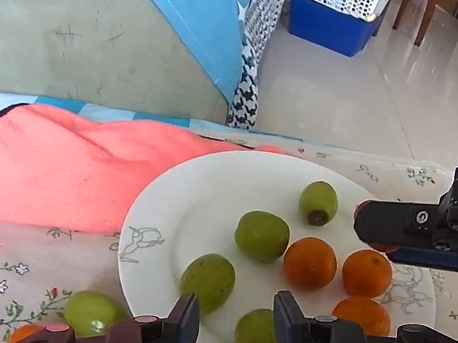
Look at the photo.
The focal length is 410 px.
Query: Please work out how wide the orange at (309,261) is.
Result: 32mm
Query: Between the pink towel at (39,164) and the green fruit at (261,235), what's the distance?
Result: 162mm
Query: How wide is the green fruit at (261,235), for grasping purposes?
Result: 33mm
Query: Say the depth of the orange at (309,261).
Result: 233mm
